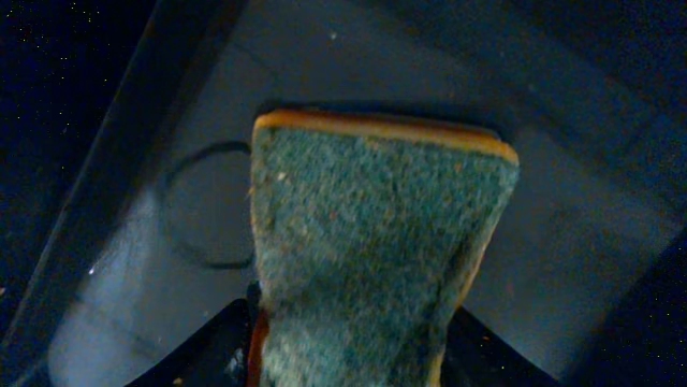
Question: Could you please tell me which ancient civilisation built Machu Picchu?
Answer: Machu Picchu was built by the Inca.

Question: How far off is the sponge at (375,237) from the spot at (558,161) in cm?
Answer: 6

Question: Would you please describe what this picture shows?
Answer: A dim close-up shows a worn, green-faced sponge with an orange edge, held between dark gripper fingers above a dark greyish surface with a faint ring mark on it.

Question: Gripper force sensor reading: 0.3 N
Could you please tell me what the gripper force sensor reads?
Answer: The gripper force sensor reads 0.3 N.

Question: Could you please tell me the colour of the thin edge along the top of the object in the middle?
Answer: The thin edge along the top is orange.

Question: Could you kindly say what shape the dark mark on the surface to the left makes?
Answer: A partial ring.

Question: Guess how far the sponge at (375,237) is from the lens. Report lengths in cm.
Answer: 8

